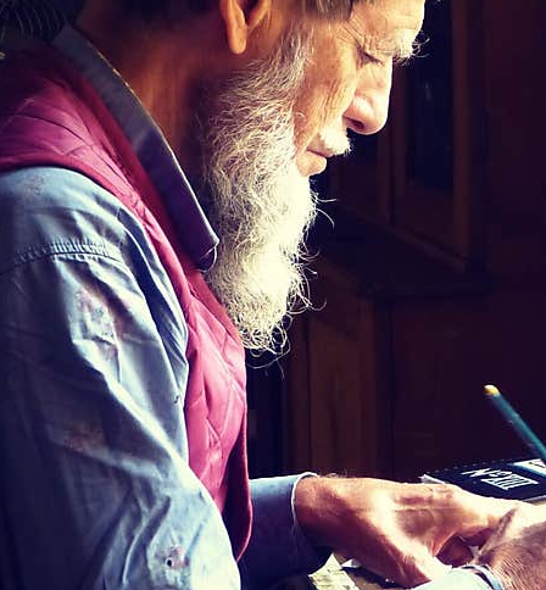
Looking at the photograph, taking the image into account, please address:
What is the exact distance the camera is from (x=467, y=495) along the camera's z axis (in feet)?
4.60

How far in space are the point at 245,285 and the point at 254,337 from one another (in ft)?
0.52

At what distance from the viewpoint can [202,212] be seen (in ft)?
4.13

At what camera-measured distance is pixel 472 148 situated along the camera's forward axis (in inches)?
105

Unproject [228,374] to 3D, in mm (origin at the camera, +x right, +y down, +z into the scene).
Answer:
(-37, 67, 1224)

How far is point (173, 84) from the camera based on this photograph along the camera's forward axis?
1.24m

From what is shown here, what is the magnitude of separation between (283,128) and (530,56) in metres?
1.43

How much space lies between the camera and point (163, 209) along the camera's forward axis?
124 cm

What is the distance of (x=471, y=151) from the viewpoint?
8.72ft

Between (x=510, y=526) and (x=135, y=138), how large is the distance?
0.47 meters

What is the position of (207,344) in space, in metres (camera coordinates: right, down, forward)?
(-0.05, 0.04, 1.20)

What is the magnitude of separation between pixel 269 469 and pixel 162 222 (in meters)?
2.45

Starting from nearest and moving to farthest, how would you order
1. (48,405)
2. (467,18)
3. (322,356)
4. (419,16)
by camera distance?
1. (48,405)
2. (419,16)
3. (467,18)
4. (322,356)

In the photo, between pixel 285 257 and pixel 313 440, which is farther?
pixel 313 440

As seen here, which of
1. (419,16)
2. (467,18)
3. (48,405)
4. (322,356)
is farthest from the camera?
(322,356)

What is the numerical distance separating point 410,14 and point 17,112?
0.39 metres

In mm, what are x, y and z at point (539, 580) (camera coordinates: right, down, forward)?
(216, 232, 1167)

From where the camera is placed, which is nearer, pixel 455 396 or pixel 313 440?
pixel 455 396

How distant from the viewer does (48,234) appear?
3.27 ft

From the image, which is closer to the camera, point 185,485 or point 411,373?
point 185,485

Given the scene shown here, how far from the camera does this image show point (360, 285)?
2.74 meters

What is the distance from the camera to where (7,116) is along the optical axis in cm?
111

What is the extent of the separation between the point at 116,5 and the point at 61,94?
0.13m
